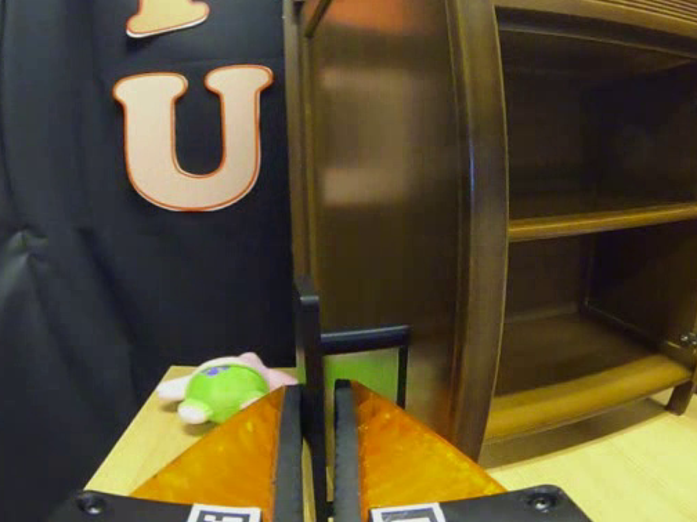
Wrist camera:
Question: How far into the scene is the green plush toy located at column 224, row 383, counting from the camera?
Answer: 65.7 centimetres.

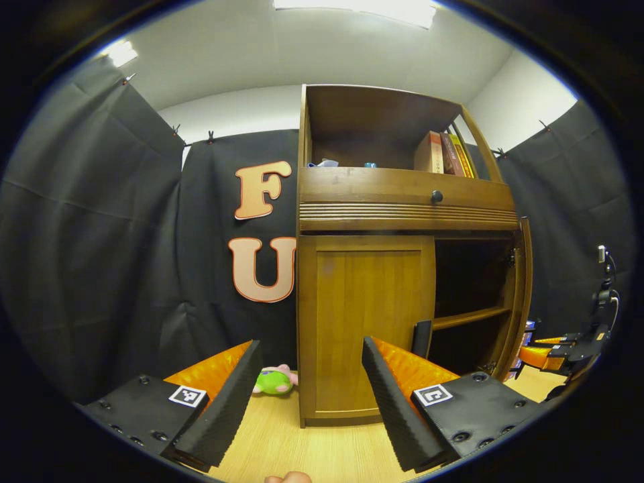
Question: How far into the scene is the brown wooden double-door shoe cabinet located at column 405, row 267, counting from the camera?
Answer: 40.4 centimetres.

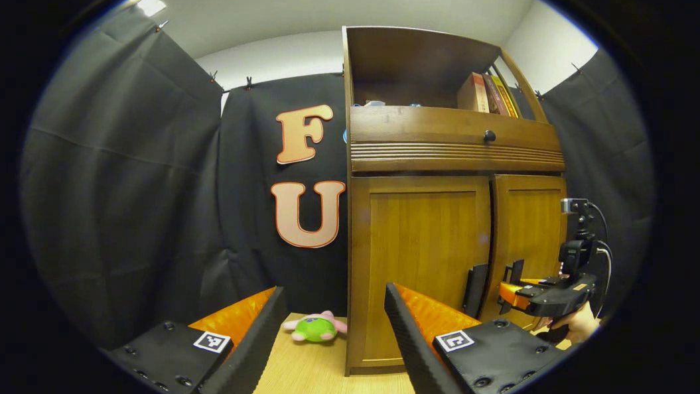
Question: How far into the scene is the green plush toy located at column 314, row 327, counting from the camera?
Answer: 58.2 centimetres.

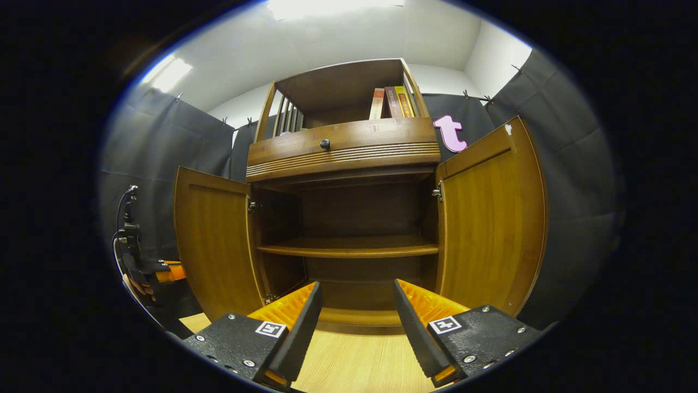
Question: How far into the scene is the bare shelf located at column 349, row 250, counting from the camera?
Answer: 49.9 centimetres.

